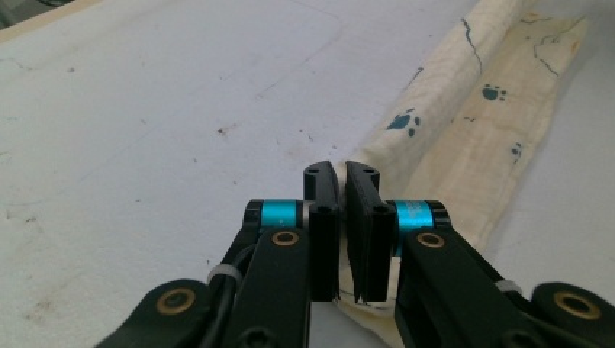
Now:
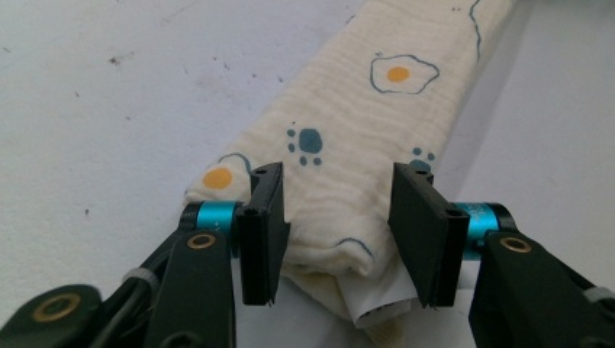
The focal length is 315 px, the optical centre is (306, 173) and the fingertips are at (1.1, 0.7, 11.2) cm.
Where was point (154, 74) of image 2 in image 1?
[253, 144]
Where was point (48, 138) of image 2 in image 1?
[176, 197]
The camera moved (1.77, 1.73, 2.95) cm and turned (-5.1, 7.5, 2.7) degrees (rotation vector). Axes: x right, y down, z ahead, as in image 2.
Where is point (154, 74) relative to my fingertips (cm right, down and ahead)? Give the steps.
Same point in image 1: (253, 144)
Lens distortion: small
Without the rotation = (253, 144) rotated by (5.1, -7.5, -2.7) degrees = (206, 118)
Disparity in x = 206 - 154 = 52 px
Pixels from centre = 206 - 306 = -100 px
Depth = (focal length × move right - pixels from centre × move ahead) / disparity = (315 × 1.77 - (-100) × 2.95) / 52 = (557.55 - (-295)) / 52 = 852.55 / 52 = 16.4 cm
Right of the camera = (x - centre x) × depth / focal length = (154 - 306) × 16.4 / 315 = -7.9 cm
Down from the camera = (y - centre y) × depth / focal length = (74 - 173) × 16.4 / 315 = -5.2 cm
Offset = (right, down, depth) - fingertips = (-7.9, -5.2, 16.4) - (1.1, 0.7, 11.2) = (-9.0, -5.9, 5.2) cm
If I closed now, would that point be between the fingertips? no
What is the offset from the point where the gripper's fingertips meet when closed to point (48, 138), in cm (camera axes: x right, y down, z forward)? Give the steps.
Same point in image 1: (176, 197)
Lens distortion: small
Without the rotation = (176, 197) rotated by (5.1, -7.5, -2.7) degrees = (126, 177)
Disparity in x = 126 - 48 = 78 px
Pixels from centre = 126 - 306 = -180 px
Depth = (focal length × move right - pixels from centre × move ahead) / disparity = (315 × 1.77 - (-180) × 2.95) / 78 = (557.55 - (-531)) / 78 = 1088.55 / 78 = 14.0 cm
Right of the camera = (x - centre x) × depth / focal length = (48 - 306) × 14.0 / 315 = -11.5 cm
Down from the camera = (y - centre y) × depth / focal length = (138 - 173) × 14.0 / 315 = -1.6 cm
Offset = (right, down, depth) - fingertips = (-11.5, -1.6, 14.0) - (1.1, 0.7, 11.2) = (-12.6, -2.3, 2.8) cm
If I closed now, would that point be between the fingertips? no
